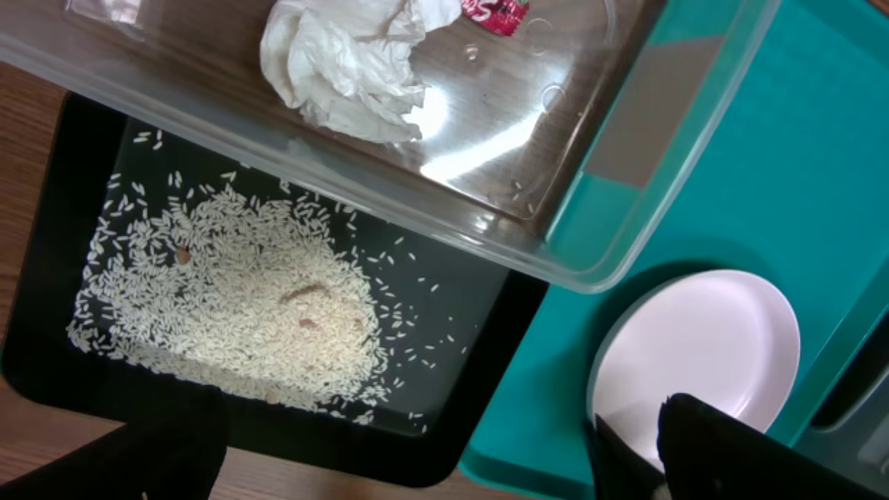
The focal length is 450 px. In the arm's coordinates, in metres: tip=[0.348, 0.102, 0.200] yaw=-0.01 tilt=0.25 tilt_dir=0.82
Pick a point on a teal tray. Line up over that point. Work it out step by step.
Teal tray: pixel (779, 213)
Where the gripper would land: (390, 219)
Offset right in the image ≈ 0.295 m
Offset up in the image ≈ -0.002 m
Image right, in the arm's axes = (cos(yaw), sin(yaw)) = (cos(-0.01), sin(-0.01)) = (1.000, -0.010)
Image up, in the arm's axes = (-sin(yaw), cos(yaw)) = (0.010, 1.000)
Move = offset right · image right + offset up · image up = 0.295 · (1.000, -0.010) + (-0.002) · (0.010, 1.000) = (0.295, -0.005) m
New position = tip + move = (0.348, 0.102) + (0.295, -0.005) = (0.643, 0.097) m
Distance to move = √(0.295² + (-0.005)²) = 0.295 m
Already lined up (within 0.02 m)? 0.295 ≥ 0.02, so no
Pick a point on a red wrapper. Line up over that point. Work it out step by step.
Red wrapper: pixel (502, 25)
Where the gripper would land: (390, 219)
Offset right in the image ≈ 0.066 m
Offset up in the image ≈ 0.115 m
Image right, in the arm's axes = (cos(yaw), sin(yaw)) = (cos(-0.01), sin(-0.01)) = (1.000, -0.010)
Image up, in the arm's axes = (-sin(yaw), cos(yaw)) = (0.010, 1.000)
Move = offset right · image right + offset up · image up = 0.066 · (1.000, -0.010) + 0.115 · (0.010, 1.000) = (0.067, 0.114) m
New position = tip + move = (0.348, 0.102) + (0.067, 0.114) = (0.415, 0.216) m
Distance to move = √(0.067² + 0.114²) = 0.132 m
Already lined up (within 0.02 m)? 0.132 ≥ 0.02, so no
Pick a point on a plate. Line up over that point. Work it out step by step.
Plate: pixel (702, 340)
Where the gripper would land: (390, 219)
Offset right in the image ≈ 0.244 m
Offset up in the image ≈ -0.104 m
Image right, in the arm's axes = (cos(yaw), sin(yaw)) = (cos(-0.01), sin(-0.01)) = (1.000, -0.010)
Image up, in the arm's axes = (-sin(yaw), cos(yaw)) = (0.010, 1.000)
Move = offset right · image right + offset up · image up = 0.244 · (1.000, -0.010) + (-0.104) · (0.010, 1.000) = (0.243, -0.106) m
New position = tip + move = (0.348, 0.102) + (0.243, -0.106) = (0.591, -0.004) m
Distance to move = √(0.243² + (-0.106)²) = 0.265 m
Already lined up (within 0.02 m)? 0.265 ≥ 0.02, so no
